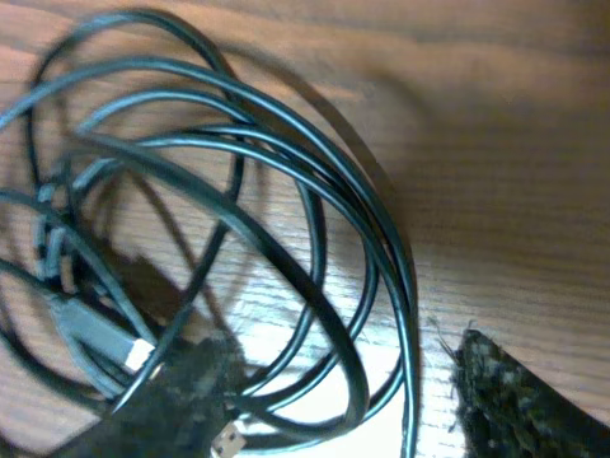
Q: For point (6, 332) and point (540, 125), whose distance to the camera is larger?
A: point (6, 332)
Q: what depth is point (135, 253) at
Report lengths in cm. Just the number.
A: 16.6
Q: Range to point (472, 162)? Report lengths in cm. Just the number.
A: 13.2
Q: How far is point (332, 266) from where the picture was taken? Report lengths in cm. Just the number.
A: 14.6
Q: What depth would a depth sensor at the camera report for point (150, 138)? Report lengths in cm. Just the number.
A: 14.7
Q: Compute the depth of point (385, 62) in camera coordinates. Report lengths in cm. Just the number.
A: 13.7
